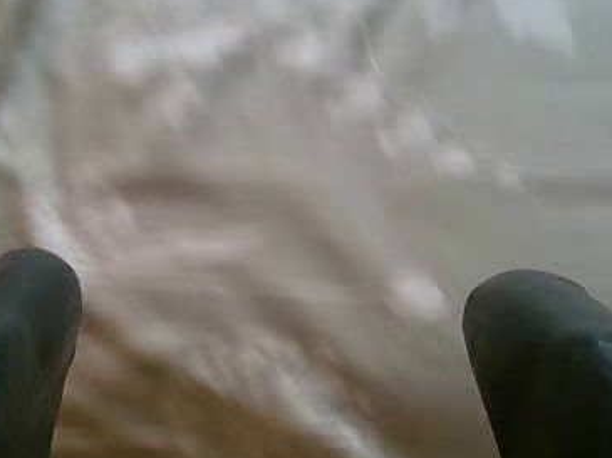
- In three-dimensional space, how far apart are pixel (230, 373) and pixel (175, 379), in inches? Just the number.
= 0.9
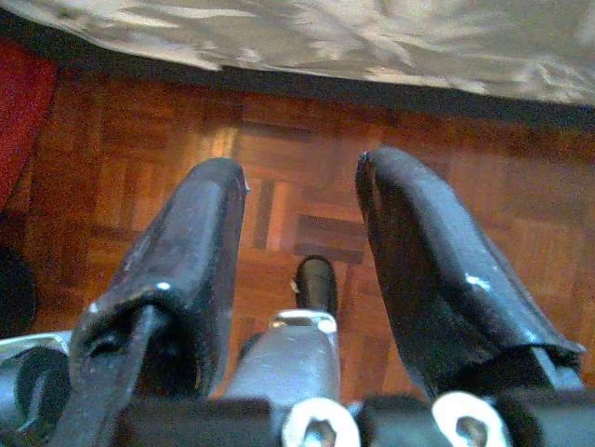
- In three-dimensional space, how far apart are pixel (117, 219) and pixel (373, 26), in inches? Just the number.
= 22.1
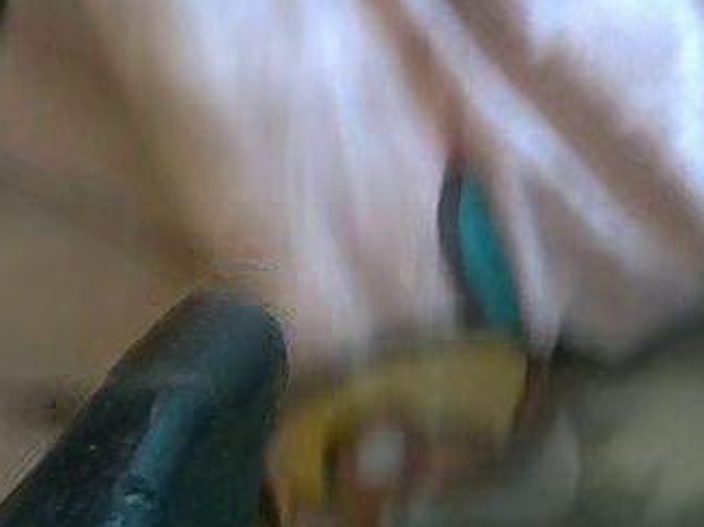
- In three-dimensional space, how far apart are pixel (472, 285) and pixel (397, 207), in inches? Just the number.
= 0.8
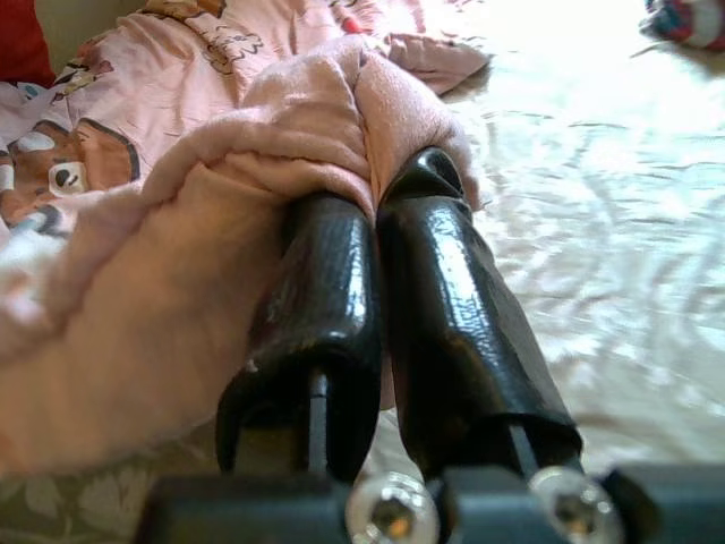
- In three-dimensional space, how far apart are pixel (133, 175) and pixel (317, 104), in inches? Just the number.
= 21.1
